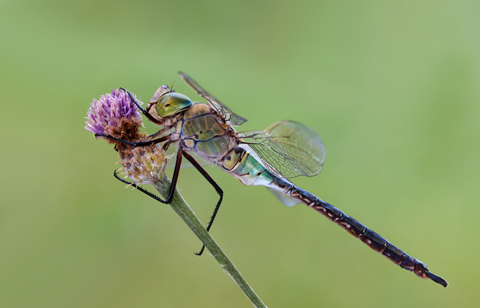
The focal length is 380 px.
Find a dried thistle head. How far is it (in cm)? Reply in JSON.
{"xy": [127, 130], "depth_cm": 7.3}
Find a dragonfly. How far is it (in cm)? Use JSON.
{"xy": [250, 158], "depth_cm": 7.9}
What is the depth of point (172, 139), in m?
0.076
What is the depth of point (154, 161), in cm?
7.1
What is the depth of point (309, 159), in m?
0.086
